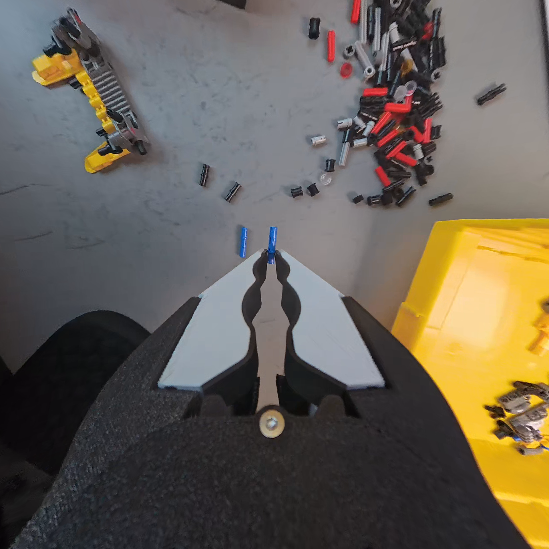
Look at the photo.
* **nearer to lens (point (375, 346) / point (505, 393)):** Point (375, 346)
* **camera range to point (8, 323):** 207 millimeters
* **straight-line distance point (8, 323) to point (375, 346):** 303 millimeters
